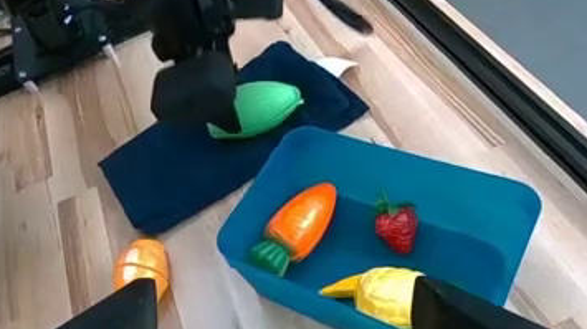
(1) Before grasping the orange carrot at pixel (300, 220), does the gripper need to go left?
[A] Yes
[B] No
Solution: [B]
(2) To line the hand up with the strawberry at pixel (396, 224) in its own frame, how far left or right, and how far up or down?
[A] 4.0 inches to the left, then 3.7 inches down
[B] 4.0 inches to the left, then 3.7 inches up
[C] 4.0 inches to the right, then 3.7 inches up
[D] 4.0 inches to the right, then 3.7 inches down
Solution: [D]
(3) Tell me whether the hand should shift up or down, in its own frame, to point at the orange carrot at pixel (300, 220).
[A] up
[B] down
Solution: [B]
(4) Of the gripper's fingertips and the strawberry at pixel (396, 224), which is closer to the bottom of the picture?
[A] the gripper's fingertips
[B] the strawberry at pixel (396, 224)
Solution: [A]
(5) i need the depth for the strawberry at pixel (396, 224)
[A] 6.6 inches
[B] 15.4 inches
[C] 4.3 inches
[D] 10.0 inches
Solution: [B]
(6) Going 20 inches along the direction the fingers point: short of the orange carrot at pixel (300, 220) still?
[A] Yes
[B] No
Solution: [B]
